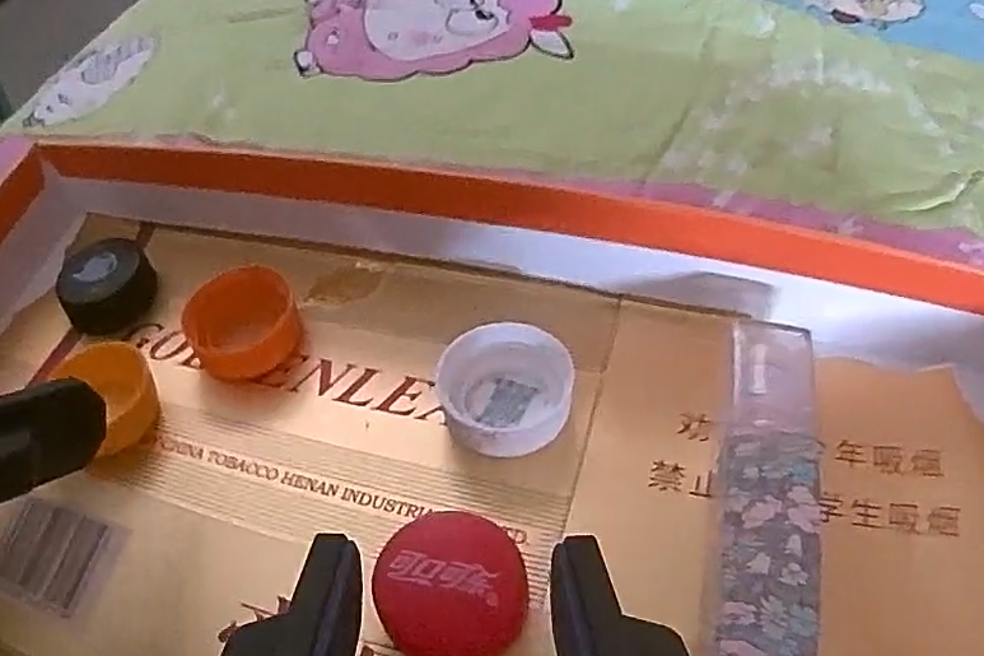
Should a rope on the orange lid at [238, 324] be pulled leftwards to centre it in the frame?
No
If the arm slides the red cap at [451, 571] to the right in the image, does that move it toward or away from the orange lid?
Away from
